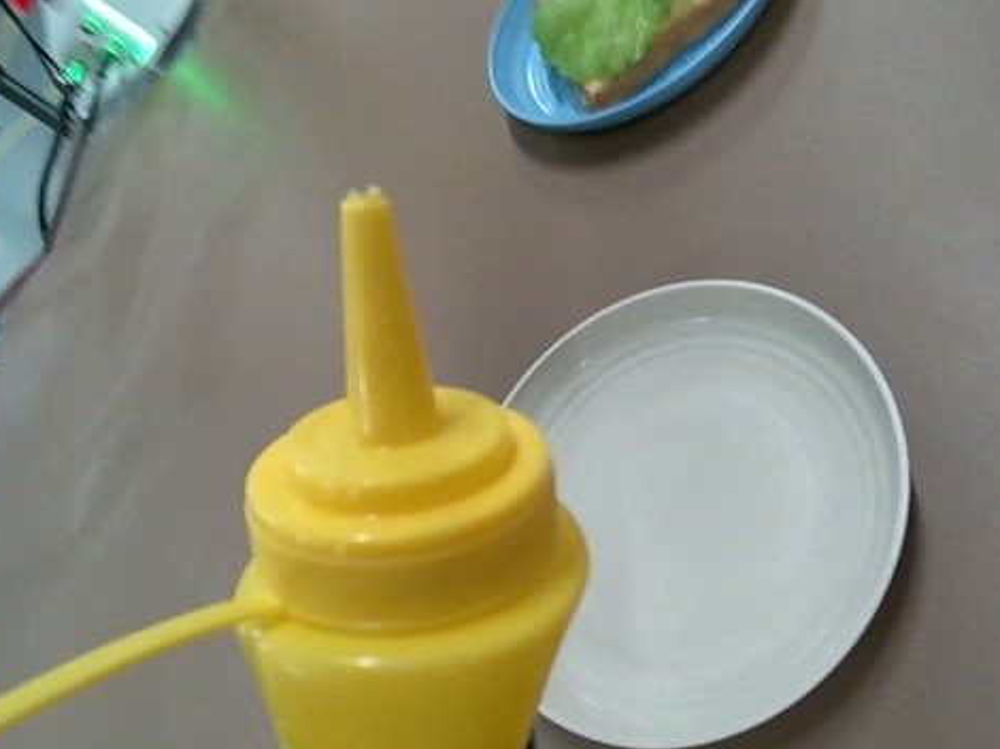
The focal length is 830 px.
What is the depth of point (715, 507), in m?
0.34
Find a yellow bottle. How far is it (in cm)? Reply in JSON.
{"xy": [420, 554], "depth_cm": 9.3}
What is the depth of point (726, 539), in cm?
33.6
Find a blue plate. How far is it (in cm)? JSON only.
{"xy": [532, 90], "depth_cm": 51.1}
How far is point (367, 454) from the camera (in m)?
0.10
